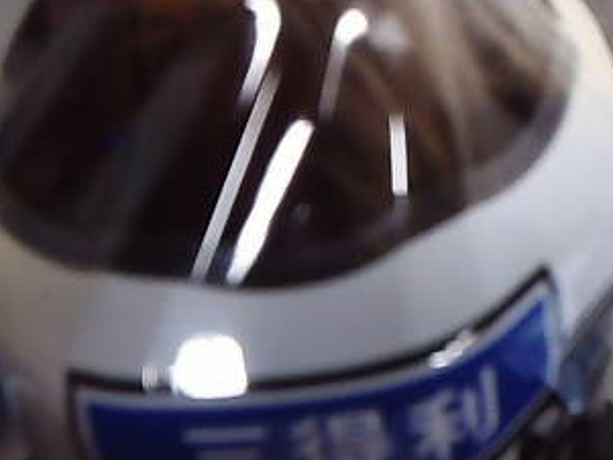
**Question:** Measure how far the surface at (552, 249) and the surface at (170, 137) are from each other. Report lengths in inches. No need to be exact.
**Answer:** ~1 inch

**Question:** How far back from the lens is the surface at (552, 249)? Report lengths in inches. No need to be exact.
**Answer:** Close to 3 inches.

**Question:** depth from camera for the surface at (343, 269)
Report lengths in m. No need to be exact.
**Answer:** The surface at (343, 269) sits about 0.06 metres away.

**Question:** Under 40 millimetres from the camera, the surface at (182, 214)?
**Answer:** No.

